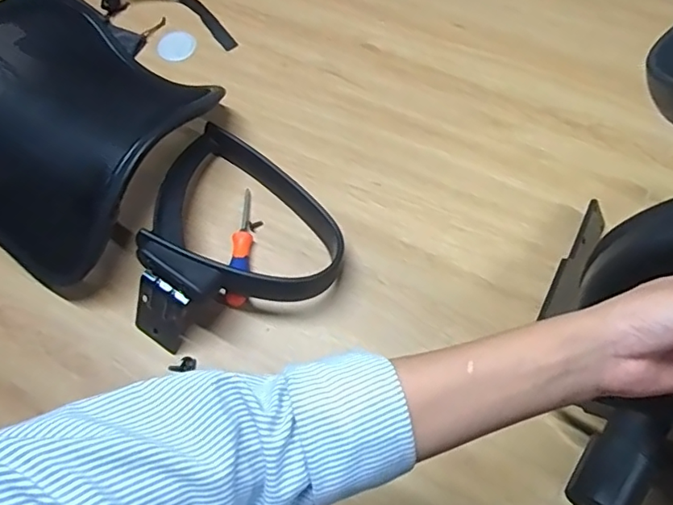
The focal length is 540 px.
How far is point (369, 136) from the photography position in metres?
0.879

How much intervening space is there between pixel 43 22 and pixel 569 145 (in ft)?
2.882

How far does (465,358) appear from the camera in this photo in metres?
0.356

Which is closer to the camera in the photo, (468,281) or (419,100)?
(468,281)

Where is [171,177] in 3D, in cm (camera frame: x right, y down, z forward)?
(-22.9, -10.3, 74.1)

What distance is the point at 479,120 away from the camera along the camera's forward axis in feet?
2.896

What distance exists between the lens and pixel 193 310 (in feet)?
2.417

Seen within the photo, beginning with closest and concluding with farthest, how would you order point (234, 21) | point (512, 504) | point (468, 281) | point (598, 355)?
point (598, 355), point (512, 504), point (468, 281), point (234, 21)

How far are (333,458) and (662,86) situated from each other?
1.328ft

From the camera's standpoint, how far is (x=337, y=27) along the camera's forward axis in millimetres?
978

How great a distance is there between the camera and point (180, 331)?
74.2cm

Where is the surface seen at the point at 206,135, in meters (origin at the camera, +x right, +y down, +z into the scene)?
(-0.199, -0.180, 0.821)

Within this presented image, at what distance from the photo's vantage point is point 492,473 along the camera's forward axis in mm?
675

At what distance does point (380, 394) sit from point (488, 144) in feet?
2.003

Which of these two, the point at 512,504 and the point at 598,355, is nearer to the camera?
the point at 598,355

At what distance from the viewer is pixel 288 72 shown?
37.12 inches

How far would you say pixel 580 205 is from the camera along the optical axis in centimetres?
80.2

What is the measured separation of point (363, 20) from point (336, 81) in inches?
5.50

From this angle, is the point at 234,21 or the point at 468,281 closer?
the point at 468,281

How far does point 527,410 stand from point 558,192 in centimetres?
55.2

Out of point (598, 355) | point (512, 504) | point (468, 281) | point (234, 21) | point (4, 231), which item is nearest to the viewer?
point (598, 355)

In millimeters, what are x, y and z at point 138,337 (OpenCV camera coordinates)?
(-290, 124, 779)

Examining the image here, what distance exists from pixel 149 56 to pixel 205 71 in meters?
0.111
